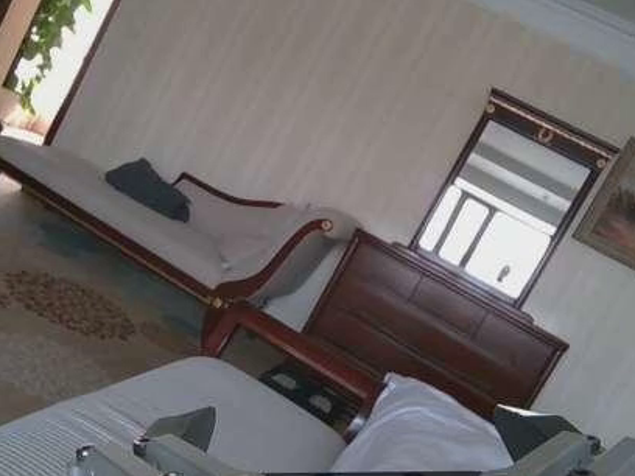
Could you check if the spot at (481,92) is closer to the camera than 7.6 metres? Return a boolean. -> True
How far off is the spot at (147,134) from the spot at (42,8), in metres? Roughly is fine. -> Measured in 3D, the distance from the spot at (42,8) to the spot at (147,134) is 1.9 metres.
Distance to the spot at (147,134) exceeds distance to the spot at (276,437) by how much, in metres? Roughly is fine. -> With the spot at (276,437) set to zero depth, the spot at (147,134) sits at 2.6 metres.
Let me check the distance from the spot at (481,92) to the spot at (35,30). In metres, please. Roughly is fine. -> The spot at (481,92) and the spot at (35,30) sit about 3.6 metres from each other.
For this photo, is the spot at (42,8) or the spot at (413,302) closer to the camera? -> Weighing the spot at (42,8) against the spot at (413,302) for camera distance, the nearer is the spot at (413,302).
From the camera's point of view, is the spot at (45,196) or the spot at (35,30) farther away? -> Comparing the spot at (45,196) and the spot at (35,30), the more distant object is the spot at (35,30).
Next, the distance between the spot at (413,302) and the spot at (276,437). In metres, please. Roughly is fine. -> The distance of the spot at (413,302) from the spot at (276,437) is about 1.8 metres.
